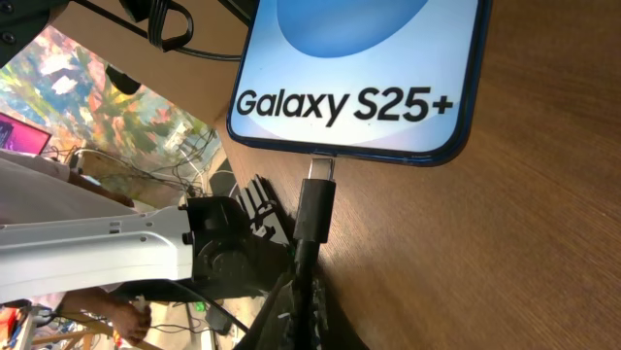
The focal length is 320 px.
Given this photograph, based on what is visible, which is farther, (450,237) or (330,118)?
(450,237)

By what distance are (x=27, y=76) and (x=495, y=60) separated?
8.178 ft

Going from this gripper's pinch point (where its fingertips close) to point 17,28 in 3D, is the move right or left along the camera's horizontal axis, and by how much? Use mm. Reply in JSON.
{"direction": "left", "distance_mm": 160}

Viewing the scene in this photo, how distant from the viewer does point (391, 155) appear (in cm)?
8.1

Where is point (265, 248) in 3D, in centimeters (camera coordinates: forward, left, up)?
(38.4, 5.2, -9.0)

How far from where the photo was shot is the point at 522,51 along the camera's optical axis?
1.158 ft

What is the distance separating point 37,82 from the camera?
192.4 centimetres

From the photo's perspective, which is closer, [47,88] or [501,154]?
[501,154]

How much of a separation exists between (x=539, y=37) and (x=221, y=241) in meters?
0.410

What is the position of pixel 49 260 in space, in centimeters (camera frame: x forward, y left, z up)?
(26.6, 22.1, -7.3)

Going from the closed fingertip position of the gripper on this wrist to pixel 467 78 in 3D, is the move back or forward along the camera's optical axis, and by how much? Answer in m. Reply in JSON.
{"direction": "back", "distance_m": 0.018}

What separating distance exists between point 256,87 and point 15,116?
2.621 meters

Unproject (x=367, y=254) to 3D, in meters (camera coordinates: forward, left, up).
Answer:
(0.374, -0.070, -0.095)

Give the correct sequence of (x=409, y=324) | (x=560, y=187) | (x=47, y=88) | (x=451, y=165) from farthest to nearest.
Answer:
(x=47, y=88) > (x=451, y=165) > (x=409, y=324) > (x=560, y=187)

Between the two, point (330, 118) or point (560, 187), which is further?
point (560, 187)

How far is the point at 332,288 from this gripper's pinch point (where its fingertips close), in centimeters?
31.1

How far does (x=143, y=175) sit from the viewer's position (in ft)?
7.616

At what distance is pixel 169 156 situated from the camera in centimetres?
244.1

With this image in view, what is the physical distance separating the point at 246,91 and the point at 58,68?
245.4cm

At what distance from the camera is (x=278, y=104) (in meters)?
0.102

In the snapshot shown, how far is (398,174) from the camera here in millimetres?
392

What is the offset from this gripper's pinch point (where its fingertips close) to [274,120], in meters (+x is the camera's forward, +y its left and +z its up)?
(0.006, 0.011, 0.052)

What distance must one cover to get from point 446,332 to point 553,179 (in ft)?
0.555

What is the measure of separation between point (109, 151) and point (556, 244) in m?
2.615

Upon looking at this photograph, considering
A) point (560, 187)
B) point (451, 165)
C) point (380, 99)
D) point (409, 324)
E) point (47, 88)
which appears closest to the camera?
point (380, 99)

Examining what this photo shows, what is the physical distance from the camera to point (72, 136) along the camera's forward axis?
7.046ft

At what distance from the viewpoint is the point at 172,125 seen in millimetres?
2334
